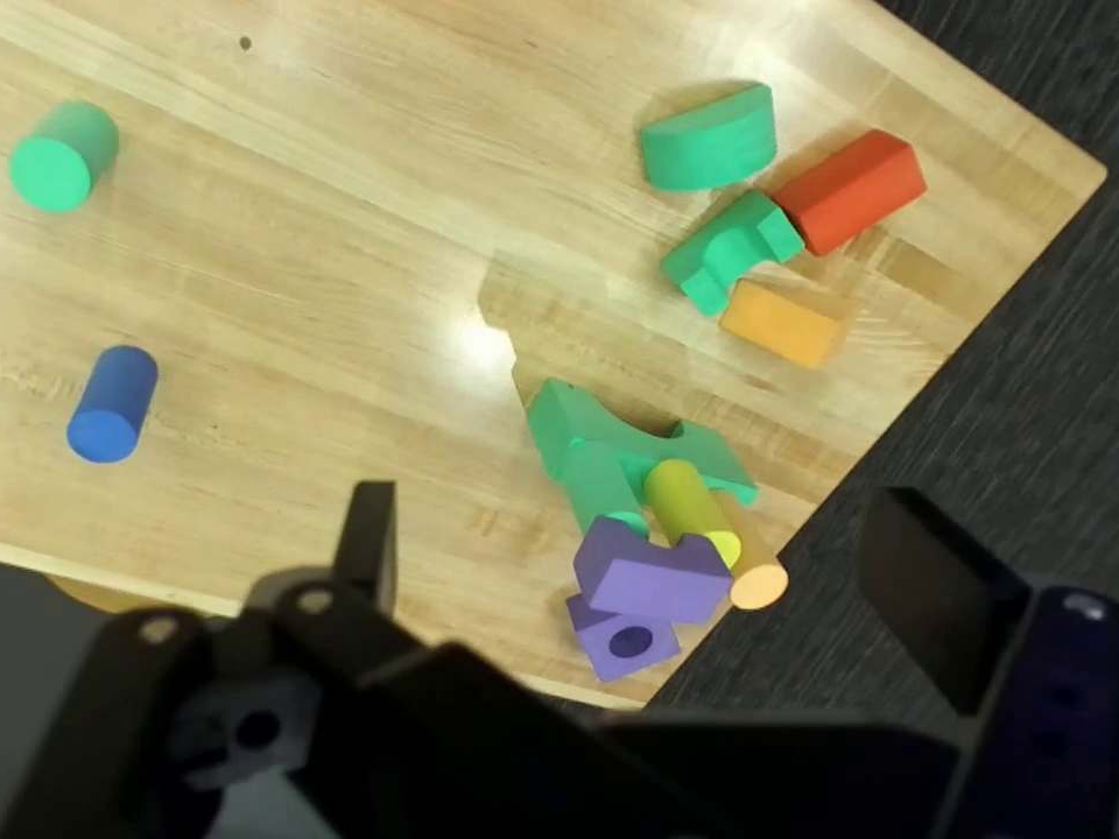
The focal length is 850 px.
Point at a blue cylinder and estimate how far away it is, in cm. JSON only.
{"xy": [117, 397], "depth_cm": 49.9}
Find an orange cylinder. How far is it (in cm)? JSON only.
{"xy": [759, 578], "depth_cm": 53.1}
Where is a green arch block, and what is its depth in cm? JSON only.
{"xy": [583, 422], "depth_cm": 56.8}
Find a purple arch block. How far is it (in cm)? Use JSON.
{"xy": [648, 580], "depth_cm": 46.6}
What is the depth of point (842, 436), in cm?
68.2
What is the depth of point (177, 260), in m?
0.520
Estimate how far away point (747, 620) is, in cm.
239.8
